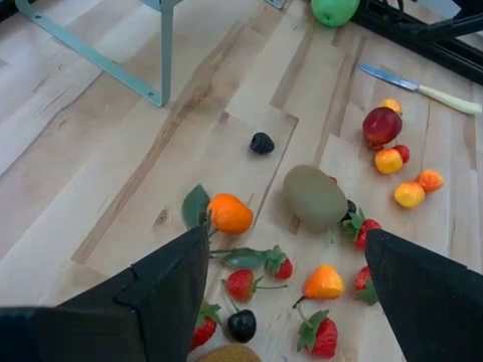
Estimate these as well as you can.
[request] 0.8 inches: is the orange fruit at (230, 211) wider than that?
[reply] Yes.
[request] What's the actual width across the green fruit at (313, 195)? Use inches. Reply in plain English.
[reply] The green fruit at (313, 195) is roughly 2.8 inches across.
